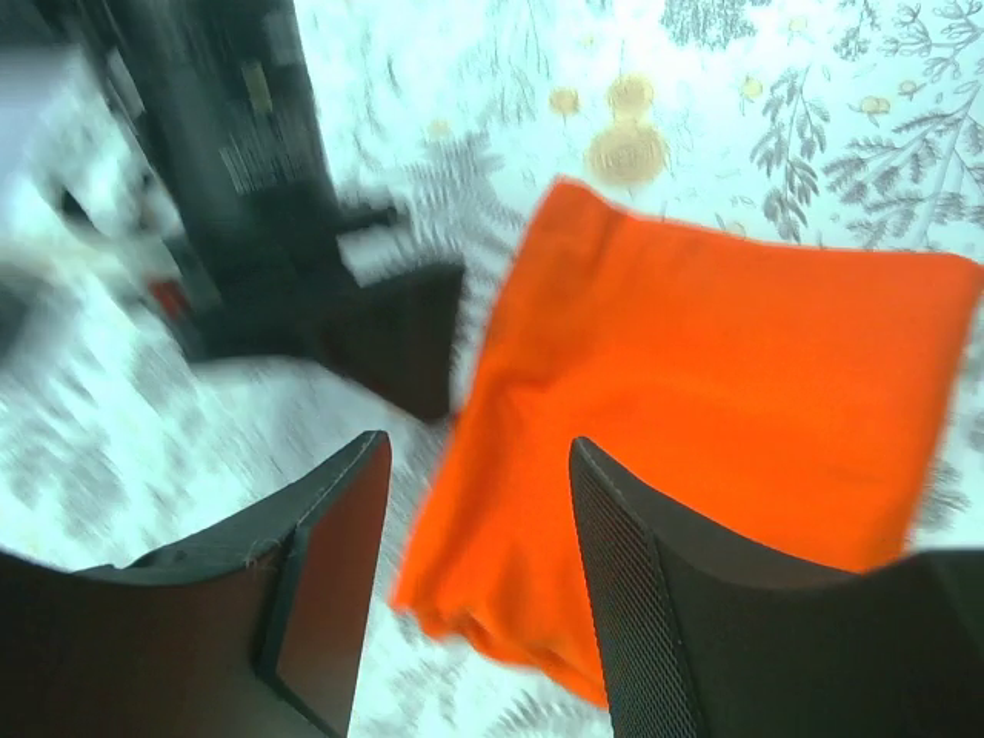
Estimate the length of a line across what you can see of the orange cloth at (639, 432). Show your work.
Real span ~ 18.9 cm
Opposite edges: (475, 377), (908, 524)
Apparent span = sqrt((908 - 475)**2 + (524 - 377)**2) = 457 px
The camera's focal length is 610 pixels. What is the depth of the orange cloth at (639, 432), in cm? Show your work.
Depth = focal length * real span / apparent span = 610 * 18.9 / 457 = 25.2 cm
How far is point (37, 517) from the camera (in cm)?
38.3
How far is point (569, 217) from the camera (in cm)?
32.0
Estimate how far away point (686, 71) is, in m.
0.350
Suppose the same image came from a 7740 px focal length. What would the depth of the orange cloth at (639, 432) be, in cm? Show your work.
Depth = focal length * real span / apparent span = 7740 * 18.9 / 457 = 320.1 cm
